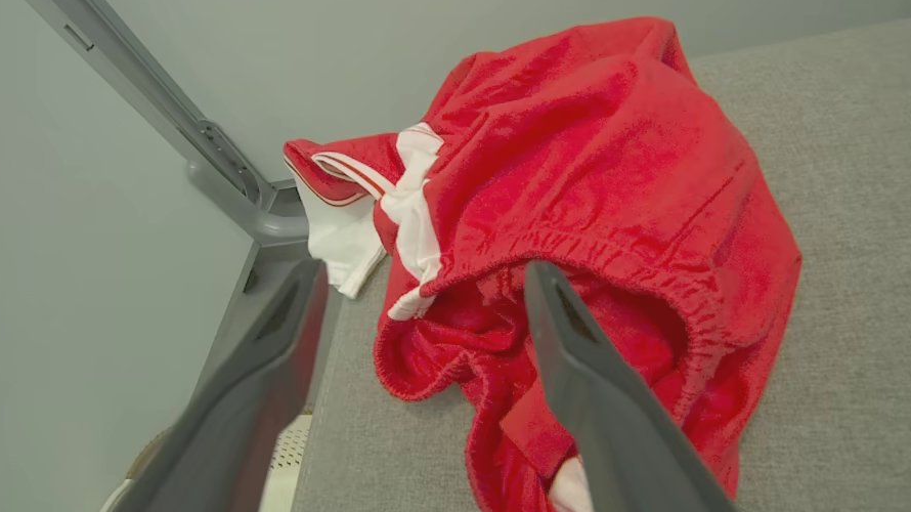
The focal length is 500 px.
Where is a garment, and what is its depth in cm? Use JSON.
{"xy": [606, 164], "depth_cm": 19.8}
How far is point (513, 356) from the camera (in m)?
0.21
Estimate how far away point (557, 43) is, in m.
0.30
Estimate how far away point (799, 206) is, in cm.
23.0
